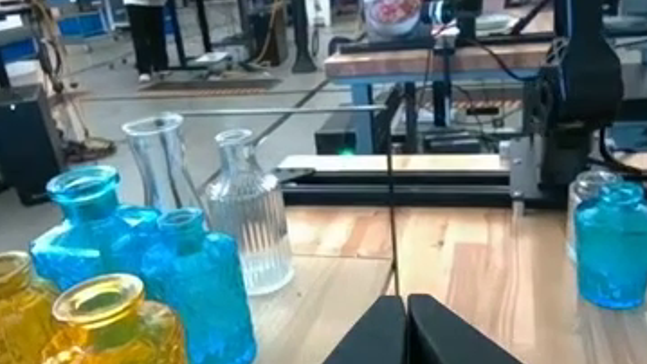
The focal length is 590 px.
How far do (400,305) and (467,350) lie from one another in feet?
0.07

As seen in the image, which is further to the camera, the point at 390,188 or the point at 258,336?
the point at 390,188

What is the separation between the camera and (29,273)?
33.1 cm

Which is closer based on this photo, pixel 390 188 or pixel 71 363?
pixel 71 363

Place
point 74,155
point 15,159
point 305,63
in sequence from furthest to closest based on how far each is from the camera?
point 305,63, point 74,155, point 15,159

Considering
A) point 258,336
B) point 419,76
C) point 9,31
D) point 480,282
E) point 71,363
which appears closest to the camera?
point 71,363

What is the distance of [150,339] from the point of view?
0.31 metres

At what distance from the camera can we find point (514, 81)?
161.1 centimetres

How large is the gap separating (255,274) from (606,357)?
280 mm

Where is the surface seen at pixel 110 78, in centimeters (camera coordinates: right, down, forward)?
(-186.6, -90.4, 533.3)

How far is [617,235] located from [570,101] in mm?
192

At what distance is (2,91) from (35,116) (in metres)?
0.46

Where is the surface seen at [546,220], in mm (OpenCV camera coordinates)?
(248, 43, 632)

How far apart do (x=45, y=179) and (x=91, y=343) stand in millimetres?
3469

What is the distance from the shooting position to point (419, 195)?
2.333 ft

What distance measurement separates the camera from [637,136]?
1.96m

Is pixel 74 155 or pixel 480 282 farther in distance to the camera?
pixel 74 155

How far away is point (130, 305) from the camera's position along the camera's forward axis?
29.9cm

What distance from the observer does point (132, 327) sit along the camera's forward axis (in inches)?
11.79

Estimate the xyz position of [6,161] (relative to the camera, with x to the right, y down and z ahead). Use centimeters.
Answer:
(-177.7, -11.0, 338.9)

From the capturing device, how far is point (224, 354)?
0.38m

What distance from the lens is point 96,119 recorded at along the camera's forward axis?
439.0cm

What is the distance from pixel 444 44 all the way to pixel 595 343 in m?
1.35
